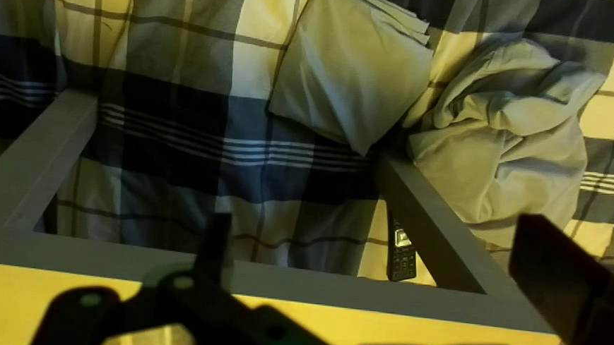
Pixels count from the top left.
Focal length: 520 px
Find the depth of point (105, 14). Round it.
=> Around 66 cm.
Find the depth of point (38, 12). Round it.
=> Around 66 cm.
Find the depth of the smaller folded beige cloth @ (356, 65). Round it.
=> Around 73 cm.
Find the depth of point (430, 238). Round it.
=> Around 65 cm.
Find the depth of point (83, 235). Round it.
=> Around 78 cm.
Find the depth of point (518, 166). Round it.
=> Around 79 cm.
